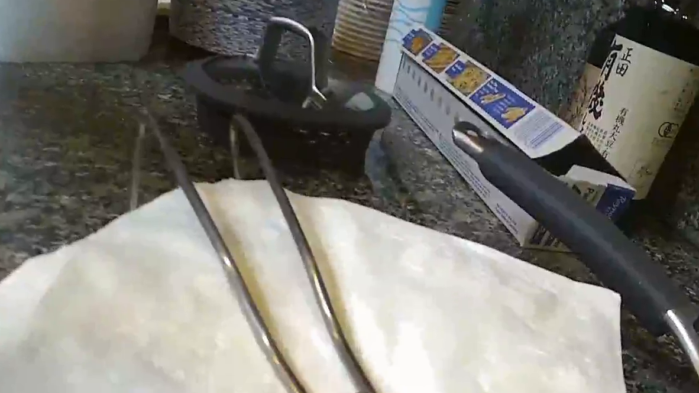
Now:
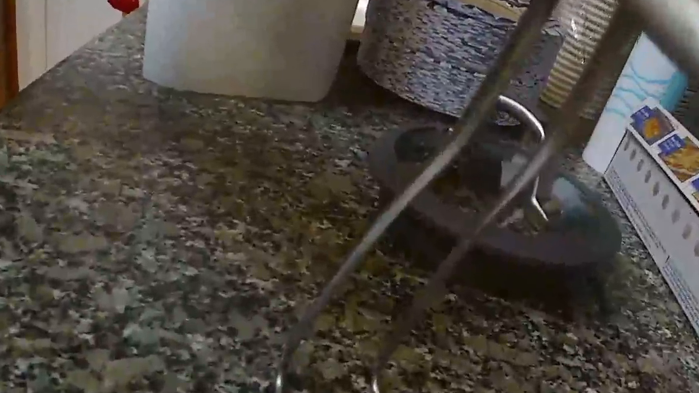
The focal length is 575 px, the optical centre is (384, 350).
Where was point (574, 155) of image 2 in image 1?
[368, 83]
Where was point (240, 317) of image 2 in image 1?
[94, 184]
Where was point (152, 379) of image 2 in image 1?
[34, 219]
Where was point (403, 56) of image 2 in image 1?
[206, 16]
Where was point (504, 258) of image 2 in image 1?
[295, 127]
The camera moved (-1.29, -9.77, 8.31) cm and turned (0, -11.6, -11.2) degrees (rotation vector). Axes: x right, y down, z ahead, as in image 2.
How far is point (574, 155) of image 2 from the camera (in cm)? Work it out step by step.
Same point in image 1: (368, 83)
Lens distortion: small
Corrected for the turn = (368, 83) rotated by (0, 11.6, 11.2) degrees = (539, 90)
Shift in y = 90 − 155 = -65 px
Pixels from centre = 90 − 350 = -260 px
Depth = (focal length × move down − pixels from centre × move ahead) ÷ shift = (575 × (-9.77) − (-260) × 8.31) ÷ (-65) = (-5617.75 − (-2160.6)) ÷ (-65) = -3457.15 ÷ (-65) = 53.2 cm
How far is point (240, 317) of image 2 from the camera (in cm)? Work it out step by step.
Same point in image 1: (94, 184)
Lens distortion: too large to triangulate
Depth ≈ 23.7 cm
